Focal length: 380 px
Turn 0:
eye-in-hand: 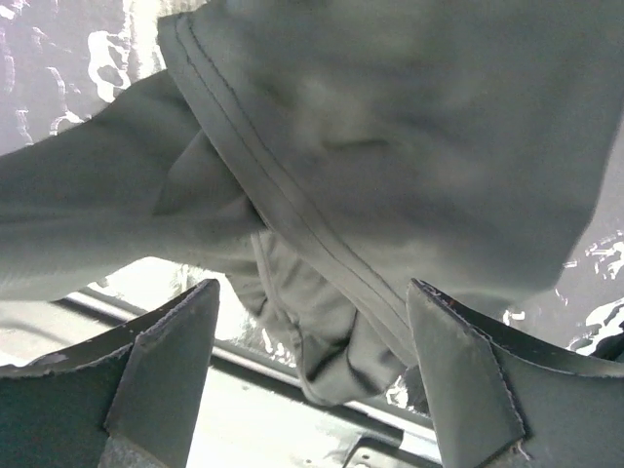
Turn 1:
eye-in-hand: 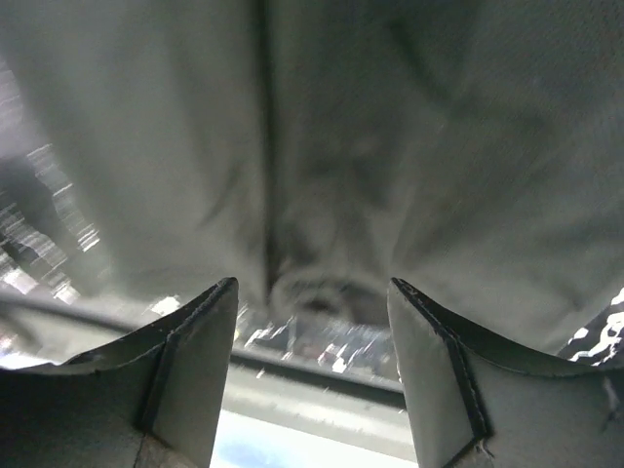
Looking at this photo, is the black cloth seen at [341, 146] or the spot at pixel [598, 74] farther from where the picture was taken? The black cloth seen at [341, 146].
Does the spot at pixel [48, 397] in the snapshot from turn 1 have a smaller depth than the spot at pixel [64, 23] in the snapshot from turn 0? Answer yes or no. Yes.
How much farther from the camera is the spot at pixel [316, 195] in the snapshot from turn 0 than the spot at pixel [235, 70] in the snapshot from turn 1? 7.2 cm.
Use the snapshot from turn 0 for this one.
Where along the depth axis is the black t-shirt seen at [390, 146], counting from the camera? Approx. 18.6 cm.
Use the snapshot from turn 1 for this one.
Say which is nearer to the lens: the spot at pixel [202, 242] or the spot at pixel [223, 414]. The spot at pixel [202, 242].
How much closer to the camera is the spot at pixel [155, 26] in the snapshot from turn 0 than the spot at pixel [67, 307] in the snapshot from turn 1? 10.0 cm.
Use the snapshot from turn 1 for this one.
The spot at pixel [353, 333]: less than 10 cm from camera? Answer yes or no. No.
